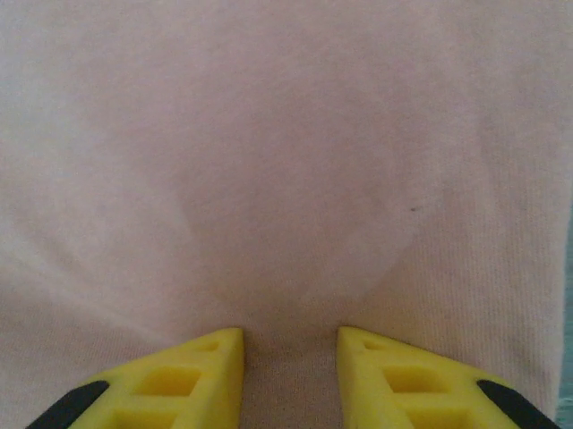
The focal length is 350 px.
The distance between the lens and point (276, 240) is 4 inches.
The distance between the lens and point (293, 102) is 3 inches.
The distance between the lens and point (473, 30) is 3 inches.
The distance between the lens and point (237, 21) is 3 inches.
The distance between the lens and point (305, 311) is 4 inches.
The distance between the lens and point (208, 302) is 4 inches.
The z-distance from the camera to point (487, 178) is 3 inches.
